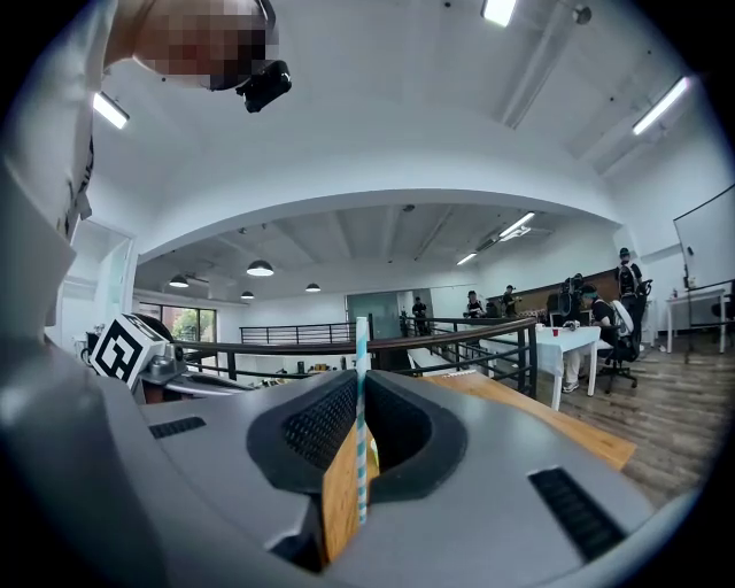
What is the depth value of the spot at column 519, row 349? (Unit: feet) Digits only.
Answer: 3.9
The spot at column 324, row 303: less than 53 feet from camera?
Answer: Yes
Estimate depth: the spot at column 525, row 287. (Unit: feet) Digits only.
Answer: 13.9
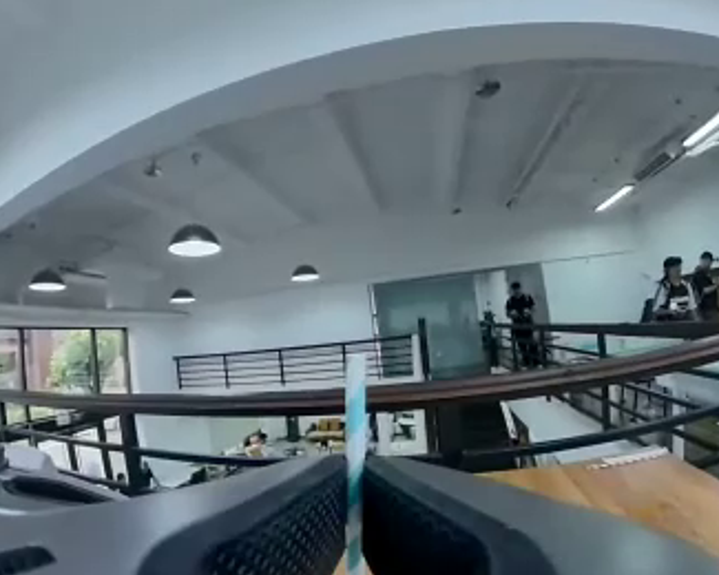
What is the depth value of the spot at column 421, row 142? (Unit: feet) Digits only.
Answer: 14.1
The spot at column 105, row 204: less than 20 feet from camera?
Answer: Yes
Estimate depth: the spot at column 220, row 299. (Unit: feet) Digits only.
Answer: 23.7
